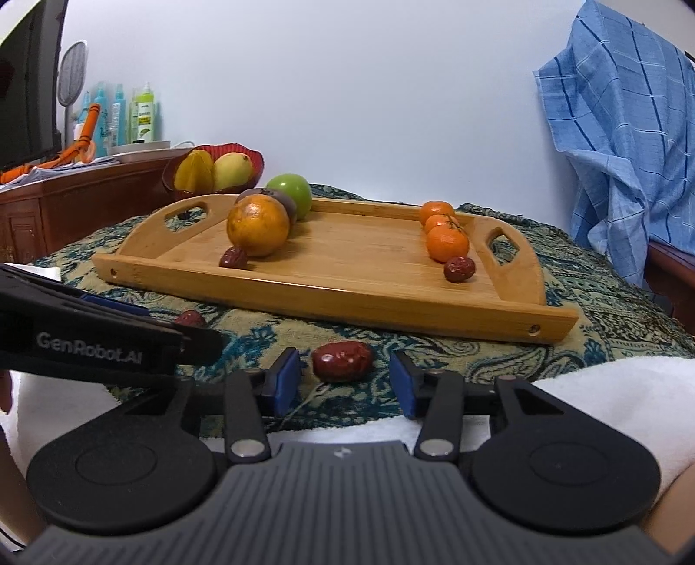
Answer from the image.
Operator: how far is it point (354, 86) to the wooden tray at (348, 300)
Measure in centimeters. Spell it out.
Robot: Sixty-nine centimetres
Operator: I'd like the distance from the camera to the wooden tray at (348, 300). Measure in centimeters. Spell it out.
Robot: Nineteen centimetres
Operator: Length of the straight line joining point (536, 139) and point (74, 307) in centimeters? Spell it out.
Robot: Eighty-seven centimetres
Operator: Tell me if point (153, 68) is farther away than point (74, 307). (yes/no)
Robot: Yes
